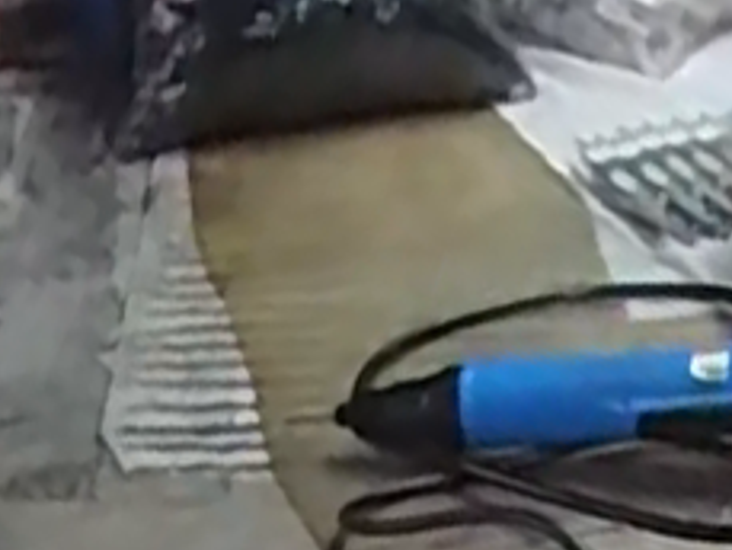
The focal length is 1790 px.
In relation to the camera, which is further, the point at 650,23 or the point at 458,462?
the point at 650,23

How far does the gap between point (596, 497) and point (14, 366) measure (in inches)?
12.47

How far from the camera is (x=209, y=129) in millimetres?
1122

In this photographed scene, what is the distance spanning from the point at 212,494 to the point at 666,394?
0.599ft

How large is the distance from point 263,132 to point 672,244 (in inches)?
12.38

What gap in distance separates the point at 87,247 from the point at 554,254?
0.254 m

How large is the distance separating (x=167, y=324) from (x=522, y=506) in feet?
0.862

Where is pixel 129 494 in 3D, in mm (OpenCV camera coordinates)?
(-95, 88, 715)

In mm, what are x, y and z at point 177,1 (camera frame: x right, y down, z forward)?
(-119, -172, 1132)

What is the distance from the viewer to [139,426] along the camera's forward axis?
768 millimetres

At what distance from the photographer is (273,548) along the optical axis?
2.199 feet

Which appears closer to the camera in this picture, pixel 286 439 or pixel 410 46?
pixel 286 439

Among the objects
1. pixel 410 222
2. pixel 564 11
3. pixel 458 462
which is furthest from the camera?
pixel 564 11

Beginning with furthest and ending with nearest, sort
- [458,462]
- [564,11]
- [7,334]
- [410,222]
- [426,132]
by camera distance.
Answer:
[564,11] → [426,132] → [410,222] → [7,334] → [458,462]

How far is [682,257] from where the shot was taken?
89.6 centimetres

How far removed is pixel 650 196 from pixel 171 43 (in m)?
0.342

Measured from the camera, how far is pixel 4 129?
3.906 ft

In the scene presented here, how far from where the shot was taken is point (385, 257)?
97.2 cm

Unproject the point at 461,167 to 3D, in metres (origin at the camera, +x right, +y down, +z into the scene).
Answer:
(0.057, -0.064, 1.072)

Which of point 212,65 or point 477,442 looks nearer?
point 477,442

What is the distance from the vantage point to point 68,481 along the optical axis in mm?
730

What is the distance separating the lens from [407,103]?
1.152m

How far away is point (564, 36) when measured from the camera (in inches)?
49.27
